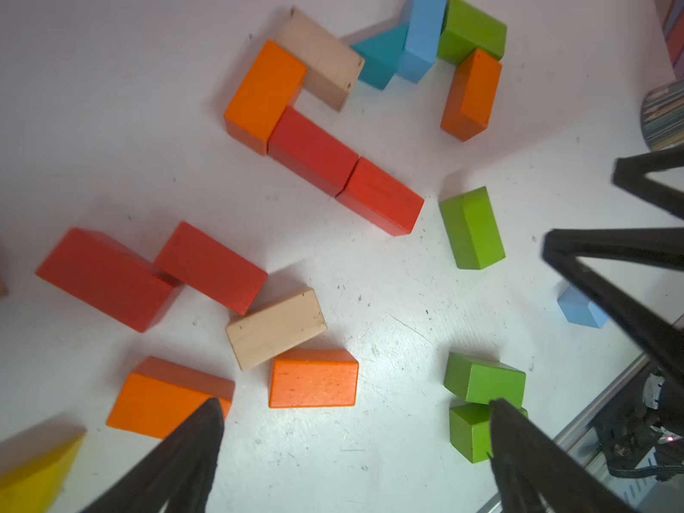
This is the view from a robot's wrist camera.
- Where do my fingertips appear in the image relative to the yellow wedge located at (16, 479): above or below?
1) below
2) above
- 2)
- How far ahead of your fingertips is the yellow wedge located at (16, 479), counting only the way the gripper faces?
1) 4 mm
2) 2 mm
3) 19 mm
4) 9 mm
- 3)
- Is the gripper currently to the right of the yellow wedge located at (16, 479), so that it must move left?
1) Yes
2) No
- 1)
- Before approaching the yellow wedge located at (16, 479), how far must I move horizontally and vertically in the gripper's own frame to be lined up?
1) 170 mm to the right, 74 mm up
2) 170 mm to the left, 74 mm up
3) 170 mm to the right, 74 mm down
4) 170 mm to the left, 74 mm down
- 4)
